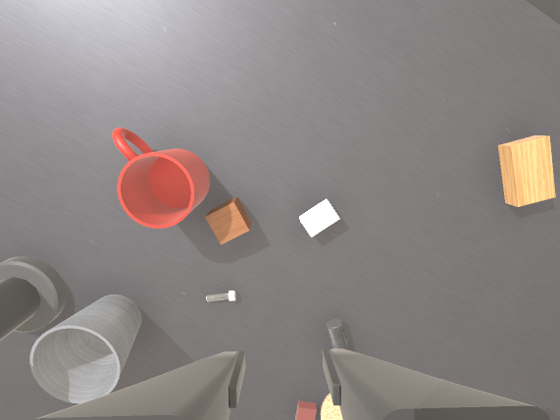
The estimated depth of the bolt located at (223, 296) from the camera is 42.4 centimetres.
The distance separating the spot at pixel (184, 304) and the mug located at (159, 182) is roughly 15.3 centimetres.
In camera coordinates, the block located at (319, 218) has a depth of 38.9 centimetres.
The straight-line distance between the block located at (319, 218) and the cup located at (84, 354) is 30.9 centimetres.
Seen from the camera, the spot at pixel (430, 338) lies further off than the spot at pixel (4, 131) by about 6.0 centimetres.
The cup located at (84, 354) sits 40.3 centimetres from the camera.
